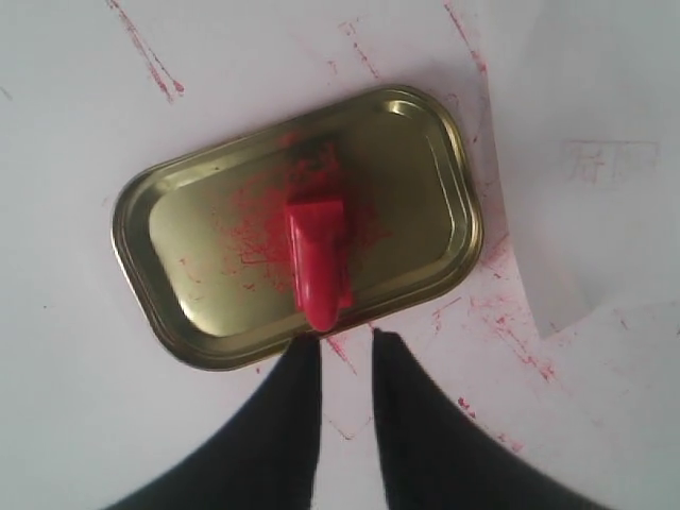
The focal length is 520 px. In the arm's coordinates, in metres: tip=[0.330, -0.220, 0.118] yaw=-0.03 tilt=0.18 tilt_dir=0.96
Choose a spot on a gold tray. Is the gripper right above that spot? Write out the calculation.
Gold tray: at (199, 236)
Going straight down, the gripper lands at: (327, 292)
Offset right in the picture ≈ -0.047 m
Offset up in the picture ≈ 0.011 m
Picture right, in the arm's axes = (cos(yaw), sin(yaw)) = (cos(-0.03), sin(-0.03)) = (1.000, -0.030)
Picture up, in the arm's axes = (-sin(yaw), cos(yaw)) = (0.030, 1.000)
Move = offset right × picture right + offset up × picture up = -0.047 × (1.000, -0.030) + 0.011 × (0.030, 1.000) = (-0.047, 0.012) m
Goal = tip + move = (0.330, -0.220) + (-0.047, 0.012) = (0.283, -0.208) m
Distance to move = √((-0.047)² + 0.012²) = 0.049 m
Lined up (within 0.02 m)? 0.049 ≥ 0.02, so no
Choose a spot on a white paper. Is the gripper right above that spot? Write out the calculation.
White paper: at (584, 73)
Going straight down, the gripper lands at: (327, 292)
Offset right in the picture ≈ 0.102 m
Offset up in the picture ≈ 0.073 m
Picture right, in the arm's axes = (cos(yaw), sin(yaw)) = (cos(-0.03), sin(-0.03)) = (1.000, -0.030)
Picture up, in the arm's axes = (-sin(yaw), cos(yaw)) = (0.030, 1.000)
Move = offset right × picture right + offset up × picture up = 0.102 × (1.000, -0.030) + 0.073 × (0.030, 1.000) = (0.104, 0.070) m
Goal = tip + move = (0.330, -0.220) + (0.104, 0.070) = (0.434, -0.150) m
Distance to move = √(0.104² + 0.070²) = 0.125 m
Lined up (within 0.02 m)? 0.125 ≥ 0.02, so no
